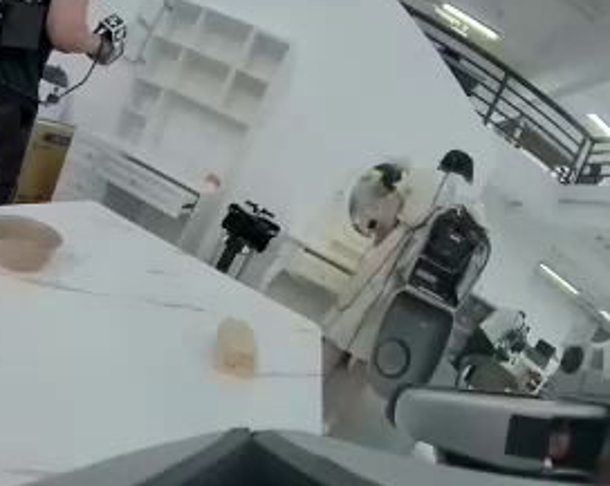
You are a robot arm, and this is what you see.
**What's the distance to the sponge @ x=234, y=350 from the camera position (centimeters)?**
45 centimeters or so.

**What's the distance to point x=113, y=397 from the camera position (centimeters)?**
30 centimeters or so.

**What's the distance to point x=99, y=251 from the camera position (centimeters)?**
57 centimeters or so.

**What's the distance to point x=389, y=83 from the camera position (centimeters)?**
242 centimeters or so.

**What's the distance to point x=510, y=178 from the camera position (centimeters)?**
426 centimeters or so.

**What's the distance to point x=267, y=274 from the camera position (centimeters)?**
219 centimeters or so.

